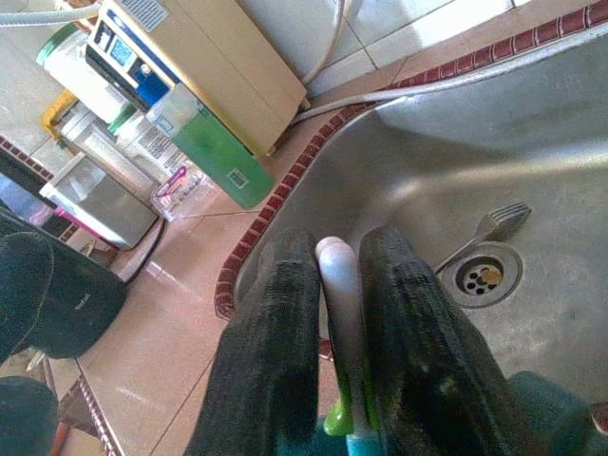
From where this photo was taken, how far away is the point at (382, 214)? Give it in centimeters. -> Around 57.0 centimeters
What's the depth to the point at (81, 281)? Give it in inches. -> Around 22.6 inches
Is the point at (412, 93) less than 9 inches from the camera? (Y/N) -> N
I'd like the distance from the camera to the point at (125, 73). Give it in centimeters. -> Around 56.5 centimeters
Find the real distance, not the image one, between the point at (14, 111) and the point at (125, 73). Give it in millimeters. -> Around 568 millimeters
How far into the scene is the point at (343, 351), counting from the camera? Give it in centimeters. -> Around 8.1 centimeters
